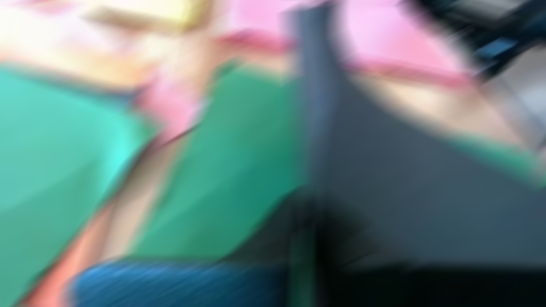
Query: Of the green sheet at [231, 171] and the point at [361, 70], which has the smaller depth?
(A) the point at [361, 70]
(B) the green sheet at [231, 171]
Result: (B) the green sheet at [231, 171]
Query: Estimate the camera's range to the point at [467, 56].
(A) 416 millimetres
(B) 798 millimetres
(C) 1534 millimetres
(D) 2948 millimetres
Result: (A) 416 millimetres
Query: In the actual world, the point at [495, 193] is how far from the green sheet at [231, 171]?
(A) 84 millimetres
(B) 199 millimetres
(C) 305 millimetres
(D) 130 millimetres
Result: (B) 199 millimetres
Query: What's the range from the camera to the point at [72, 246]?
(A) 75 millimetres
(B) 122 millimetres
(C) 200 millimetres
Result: (B) 122 millimetres
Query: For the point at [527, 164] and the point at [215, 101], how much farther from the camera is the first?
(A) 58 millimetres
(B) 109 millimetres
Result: (A) 58 millimetres
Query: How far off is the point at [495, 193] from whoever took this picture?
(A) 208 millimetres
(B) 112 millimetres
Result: (A) 208 millimetres
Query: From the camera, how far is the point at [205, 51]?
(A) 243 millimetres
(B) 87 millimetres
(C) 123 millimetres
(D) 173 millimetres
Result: (A) 243 millimetres
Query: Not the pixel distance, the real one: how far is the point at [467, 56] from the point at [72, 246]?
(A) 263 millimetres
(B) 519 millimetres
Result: (B) 519 millimetres
